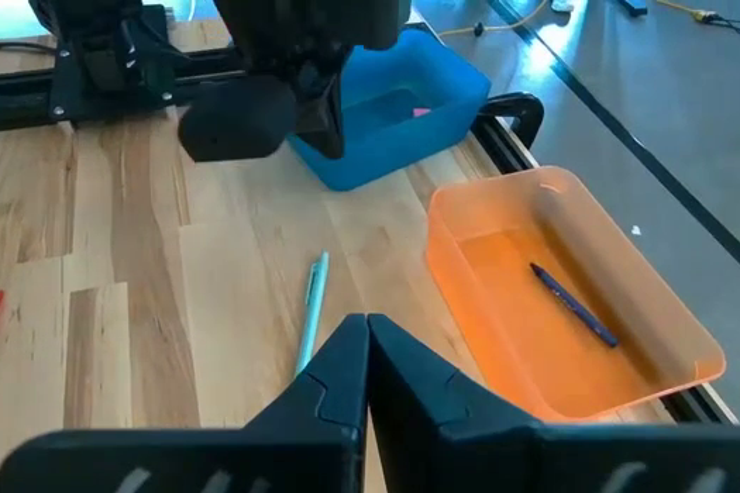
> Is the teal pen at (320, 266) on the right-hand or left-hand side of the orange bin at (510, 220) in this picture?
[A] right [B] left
[B]
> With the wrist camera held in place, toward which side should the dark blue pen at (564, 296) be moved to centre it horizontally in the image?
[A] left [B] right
[A]
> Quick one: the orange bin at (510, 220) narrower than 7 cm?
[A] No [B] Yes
[A]
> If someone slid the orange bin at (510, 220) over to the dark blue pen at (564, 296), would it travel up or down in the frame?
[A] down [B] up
[A]
